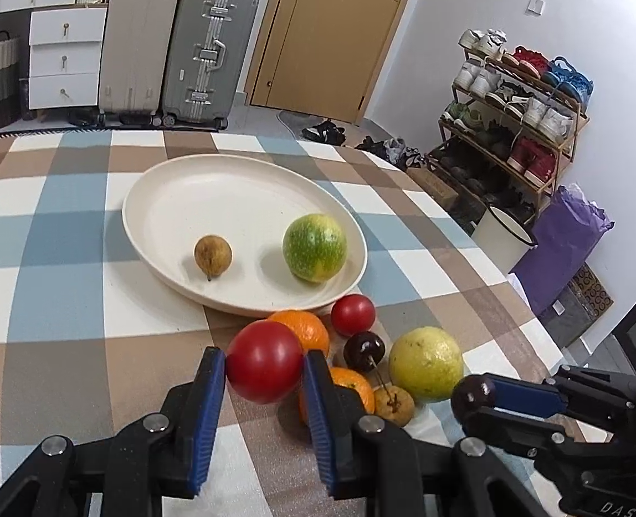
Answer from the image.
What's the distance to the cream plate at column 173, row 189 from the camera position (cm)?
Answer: 29 centimeters
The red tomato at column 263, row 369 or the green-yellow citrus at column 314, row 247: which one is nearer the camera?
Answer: the red tomato
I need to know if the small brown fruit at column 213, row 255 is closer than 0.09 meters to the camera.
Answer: no
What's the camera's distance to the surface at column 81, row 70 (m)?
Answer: 1.08 meters
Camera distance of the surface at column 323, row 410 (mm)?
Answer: 89 millimeters
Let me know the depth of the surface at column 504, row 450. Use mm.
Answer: 124 millimeters
